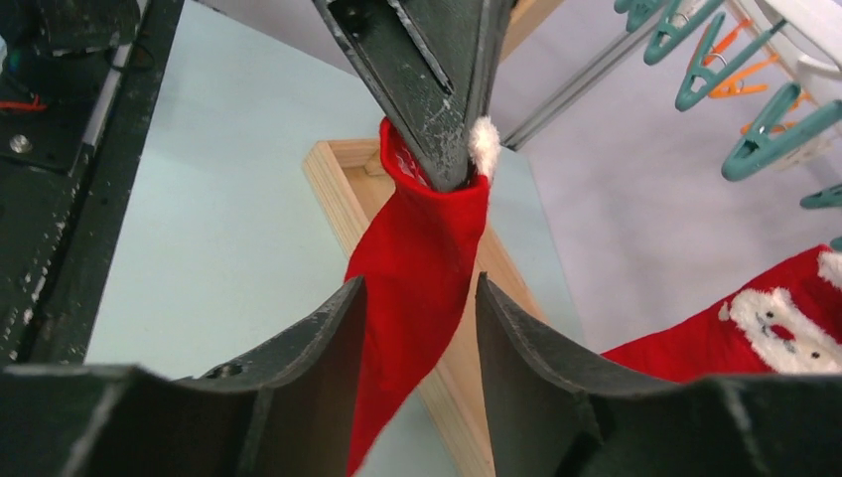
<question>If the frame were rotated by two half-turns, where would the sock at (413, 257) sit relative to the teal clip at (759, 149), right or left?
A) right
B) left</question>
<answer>B</answer>
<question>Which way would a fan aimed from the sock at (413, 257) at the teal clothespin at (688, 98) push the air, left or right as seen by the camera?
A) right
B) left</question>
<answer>A</answer>
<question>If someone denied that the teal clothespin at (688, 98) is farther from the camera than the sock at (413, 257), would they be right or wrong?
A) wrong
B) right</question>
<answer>A</answer>
